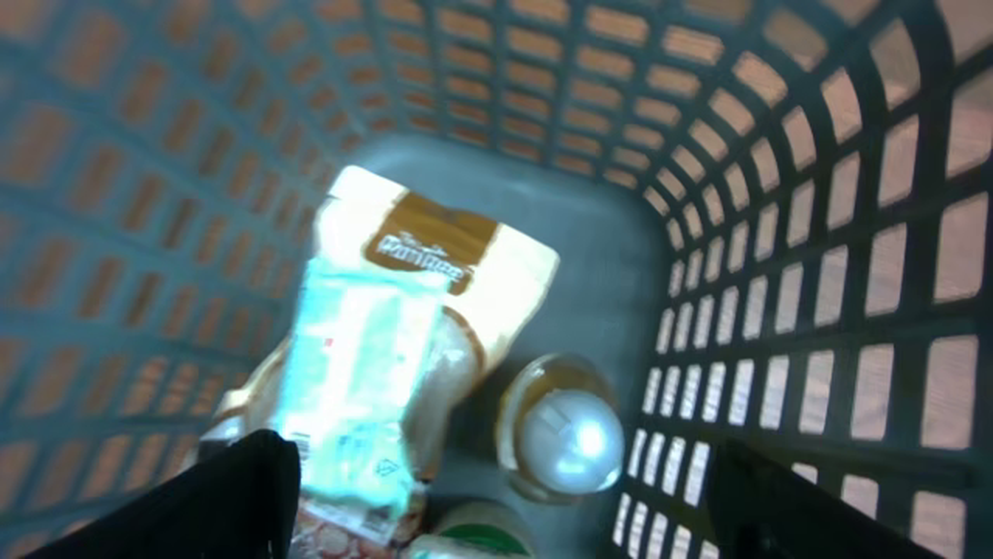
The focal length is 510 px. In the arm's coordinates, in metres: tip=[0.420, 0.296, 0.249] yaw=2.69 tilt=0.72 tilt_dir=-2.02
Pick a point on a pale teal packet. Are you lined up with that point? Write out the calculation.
Pale teal packet: at (365, 387)
Where the gripper would land if lowered vertically: (494, 429)
Offset right in the image ≈ -0.067 m
Offset up in the image ≈ 0.021 m
Image right, in the arm's axes = (cos(yaw), sin(yaw)) = (cos(2.69), sin(2.69)) = (-0.900, 0.436)
Image up, in the arm's axes = (-sin(yaw), cos(yaw)) = (-0.436, -0.900)
Move = offset right × image right + offset up × image up = -0.067 × (-0.900, 0.436) + 0.021 × (-0.436, -0.900) = (0.051, -0.048) m
Target = tip + move = (0.420, 0.296) + (0.051, -0.048) = (0.471, 0.248) m
Length of the move = √(0.051² + (-0.048)²) = 0.070 m
Lined up (within 0.02 m)? 0.070 ≥ 0.02, so no
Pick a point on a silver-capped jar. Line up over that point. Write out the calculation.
Silver-capped jar: at (567, 435)
Where the gripper would land if lowered vertically: (494, 429)
Offset right in the image ≈ 0.022 m
Offset up in the image ≈ 0.003 m
Image right, in the arm's axes = (cos(yaw), sin(yaw)) = (cos(2.69), sin(2.69)) = (-0.900, 0.436)
Image up, in the arm's axes = (-sin(yaw), cos(yaw)) = (-0.436, -0.900)
Move = offset right × image right + offset up × image up = 0.022 × (-0.900, 0.436) + 0.003 × (-0.436, -0.900) = (-0.021, 0.007) m
Target = tip + move = (0.420, 0.296) + (-0.021, 0.007) = (0.399, 0.303) m
Length of the move = √((-0.021)² + 0.007²) = 0.022 m
Lined up before moving (within 0.02 m)? 0.022 ≥ 0.02, so no
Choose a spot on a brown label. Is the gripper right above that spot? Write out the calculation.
Brown label: at (442, 255)
Where the gripper would land if lowered vertically: (494, 429)
Offset right in the image ≈ -0.032 m
Offset up in the image ≈ 0.101 m
Image right, in the arm's axes = (cos(yaw), sin(yaw)) = (cos(2.69), sin(2.69)) = (-0.900, 0.436)
Image up, in the arm's axes = (-sin(yaw), cos(yaw)) = (-0.436, -0.900)
Move = offset right × image right + offset up × image up = -0.032 × (-0.900, 0.436) + 0.101 × (-0.436, -0.900) = (-0.015, -0.105) m
Target = tip + move = (0.420, 0.296) + (-0.015, -0.105) = (0.405, 0.191) m
Length of the move = √((-0.015)² + (-0.105)²) = 0.106 m
Lined up (within 0.02 m)? 0.106 ≥ 0.02, so no
